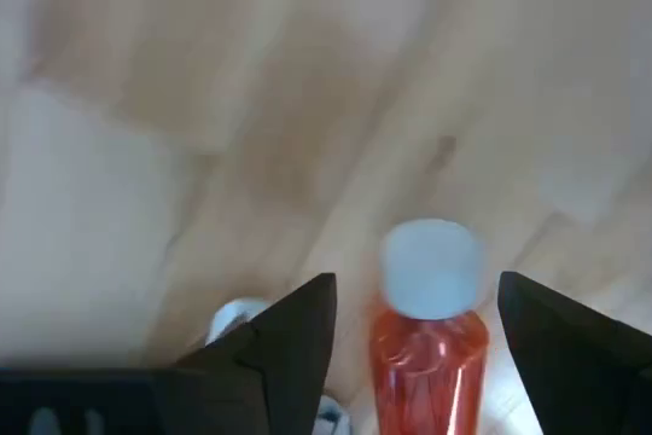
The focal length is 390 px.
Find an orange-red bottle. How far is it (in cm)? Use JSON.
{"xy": [430, 315], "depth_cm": 13.4}
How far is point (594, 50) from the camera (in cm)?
11.8
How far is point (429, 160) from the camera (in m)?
0.124
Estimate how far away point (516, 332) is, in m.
0.093
